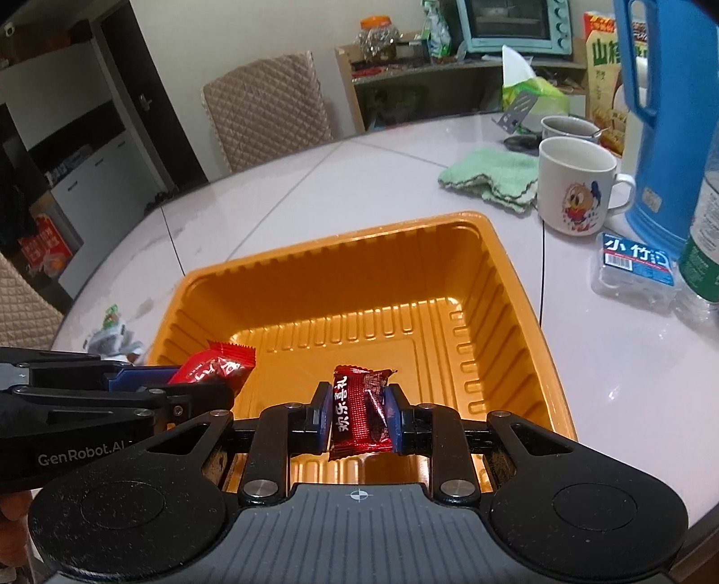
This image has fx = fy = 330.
- If I'm looking through this camera, how far away is the dark red candy at 360,411? Measure in inches.
- Roughly 5.2 inches from the viewpoint.
- is the spot at pixel 182,378 behind the spot at pixel 191,175 depth-wise
Reply YES or NO.
- NO
- camera to the spot at pixel 466,519 longer than camera to the spot at pixel 201,365? Reply YES or NO.
- NO
